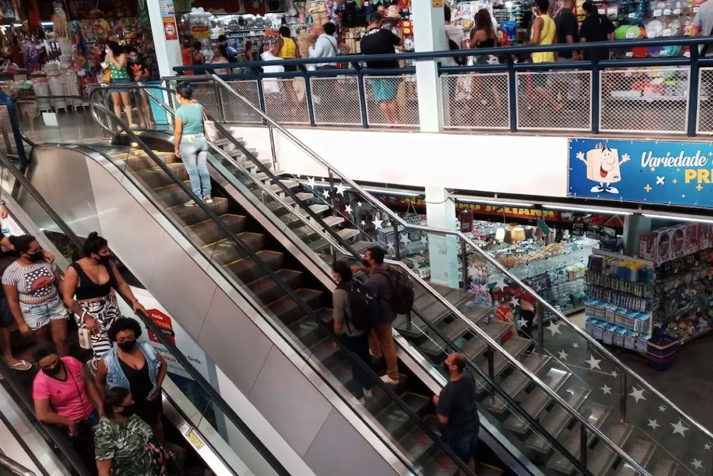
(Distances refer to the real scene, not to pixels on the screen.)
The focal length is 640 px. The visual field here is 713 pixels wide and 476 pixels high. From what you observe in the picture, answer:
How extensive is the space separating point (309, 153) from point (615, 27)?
5.05 meters

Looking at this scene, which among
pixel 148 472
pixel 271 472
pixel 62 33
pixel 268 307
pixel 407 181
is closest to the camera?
pixel 148 472

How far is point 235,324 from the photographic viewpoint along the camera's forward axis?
6578 mm

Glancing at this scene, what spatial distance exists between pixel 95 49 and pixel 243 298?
9.25 meters

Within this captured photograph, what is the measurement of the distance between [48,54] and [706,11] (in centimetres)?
1247

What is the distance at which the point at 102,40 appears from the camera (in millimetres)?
13445

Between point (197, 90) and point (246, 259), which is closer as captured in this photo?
point (246, 259)

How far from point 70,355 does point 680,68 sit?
626 cm

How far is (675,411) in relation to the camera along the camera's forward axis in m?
6.52

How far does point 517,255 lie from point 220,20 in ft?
25.4

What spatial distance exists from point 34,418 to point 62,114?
4998mm

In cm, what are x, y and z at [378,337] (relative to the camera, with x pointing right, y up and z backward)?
(21, -94, -604)

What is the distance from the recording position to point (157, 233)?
6.95 m

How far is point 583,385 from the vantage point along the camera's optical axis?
21.7ft

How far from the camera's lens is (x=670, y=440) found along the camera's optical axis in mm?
6398

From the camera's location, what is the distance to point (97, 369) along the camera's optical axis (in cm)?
464

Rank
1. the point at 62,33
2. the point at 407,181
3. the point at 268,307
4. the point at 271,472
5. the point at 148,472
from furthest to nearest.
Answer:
the point at 62,33 → the point at 407,181 → the point at 268,307 → the point at 271,472 → the point at 148,472

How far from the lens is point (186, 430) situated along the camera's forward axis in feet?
16.4

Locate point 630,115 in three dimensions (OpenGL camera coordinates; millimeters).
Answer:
(2799, 1246, -6488)

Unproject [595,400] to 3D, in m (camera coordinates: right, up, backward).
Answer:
(2.53, -1.72, -6.73)

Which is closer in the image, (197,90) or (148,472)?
(148,472)

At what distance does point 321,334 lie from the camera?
238 inches

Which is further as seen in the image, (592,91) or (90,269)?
(592,91)
